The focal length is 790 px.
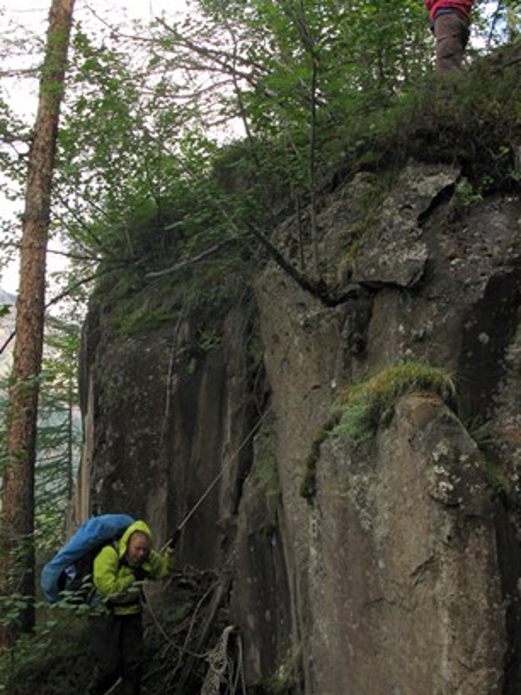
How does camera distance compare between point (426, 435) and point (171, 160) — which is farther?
point (171, 160)

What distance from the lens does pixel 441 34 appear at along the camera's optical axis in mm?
8975

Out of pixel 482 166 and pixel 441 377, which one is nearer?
pixel 441 377

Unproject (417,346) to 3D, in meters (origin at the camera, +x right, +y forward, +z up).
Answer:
(1.31, 6.53, 0.01)

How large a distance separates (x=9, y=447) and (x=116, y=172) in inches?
148

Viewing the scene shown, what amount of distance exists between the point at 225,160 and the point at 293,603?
614cm

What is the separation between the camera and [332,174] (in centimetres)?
865

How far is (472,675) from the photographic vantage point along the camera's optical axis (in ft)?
15.5

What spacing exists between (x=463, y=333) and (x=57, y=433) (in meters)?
16.7

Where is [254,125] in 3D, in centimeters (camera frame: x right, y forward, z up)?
(-6, 946, 258)

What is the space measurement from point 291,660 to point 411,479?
3122 millimetres

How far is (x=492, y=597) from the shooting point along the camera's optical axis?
4.84 m

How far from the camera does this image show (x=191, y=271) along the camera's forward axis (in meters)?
11.2

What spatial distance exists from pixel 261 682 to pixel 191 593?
1.78 metres

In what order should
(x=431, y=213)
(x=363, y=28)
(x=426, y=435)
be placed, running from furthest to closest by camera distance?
(x=363, y=28) → (x=431, y=213) → (x=426, y=435)

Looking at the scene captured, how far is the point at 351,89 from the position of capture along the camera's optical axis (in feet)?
29.8

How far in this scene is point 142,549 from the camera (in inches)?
316

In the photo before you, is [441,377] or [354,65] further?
[354,65]

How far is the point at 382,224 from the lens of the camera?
7277 mm

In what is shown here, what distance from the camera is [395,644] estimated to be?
17.7 feet

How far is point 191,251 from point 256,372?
226 centimetres

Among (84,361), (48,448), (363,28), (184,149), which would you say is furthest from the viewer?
(48,448)

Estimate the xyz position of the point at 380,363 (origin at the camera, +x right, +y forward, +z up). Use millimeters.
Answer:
(1043, 6849, -142)
